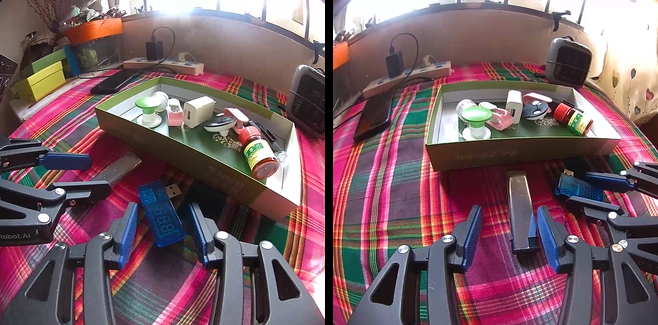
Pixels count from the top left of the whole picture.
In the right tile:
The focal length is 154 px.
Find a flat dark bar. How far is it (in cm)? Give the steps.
Position in the image: (520, 210)
Opposite edges: (509, 213), (533, 210)
Span in pixels = √((533 − 509)² + (213 − 210)²) = 24 px
True span ≈ 2.0 cm
Distance from the camera = focal length × true span / span in pixels = 154 × 2.0 / 24 = 12.8 cm
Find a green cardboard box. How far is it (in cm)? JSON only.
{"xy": [522, 154], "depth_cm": 14.7}
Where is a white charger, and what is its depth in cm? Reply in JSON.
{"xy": [514, 106], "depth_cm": 18.1}
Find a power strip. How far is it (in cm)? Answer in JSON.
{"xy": [409, 77], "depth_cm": 26.5}
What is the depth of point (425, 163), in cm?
14.8
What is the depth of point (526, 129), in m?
0.199
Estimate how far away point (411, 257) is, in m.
0.060
